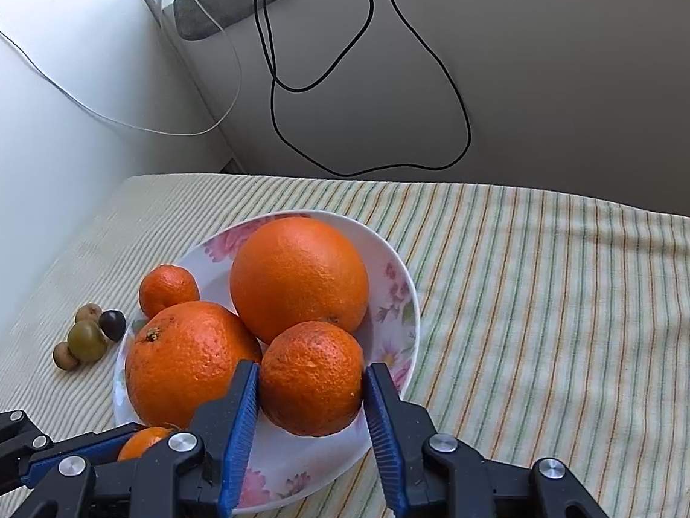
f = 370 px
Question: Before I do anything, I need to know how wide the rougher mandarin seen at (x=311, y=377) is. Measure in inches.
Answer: Around 1.2in.

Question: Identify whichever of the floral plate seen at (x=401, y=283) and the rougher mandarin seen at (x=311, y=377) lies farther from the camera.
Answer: The floral plate.

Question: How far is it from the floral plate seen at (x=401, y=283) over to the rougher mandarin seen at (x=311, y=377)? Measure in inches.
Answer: Around 3.1in.

